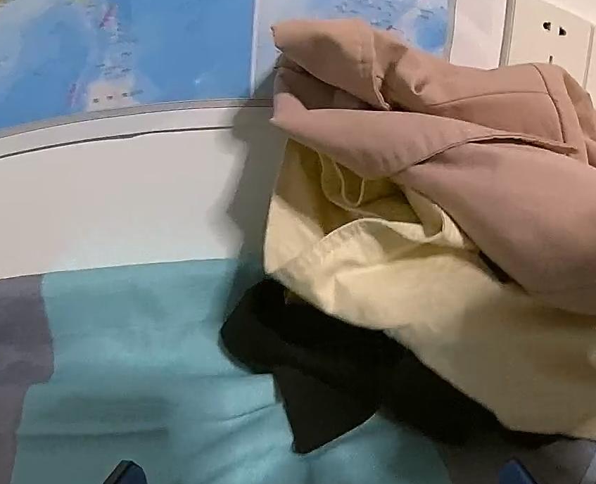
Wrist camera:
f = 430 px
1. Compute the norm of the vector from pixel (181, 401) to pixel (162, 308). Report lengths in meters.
About 0.082 m.
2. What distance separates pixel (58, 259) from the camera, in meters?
About 0.286 m.
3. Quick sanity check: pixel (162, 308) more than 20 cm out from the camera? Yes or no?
yes
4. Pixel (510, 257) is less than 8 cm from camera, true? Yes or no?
no
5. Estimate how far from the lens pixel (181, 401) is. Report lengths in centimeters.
Estimated at 23.7 cm.
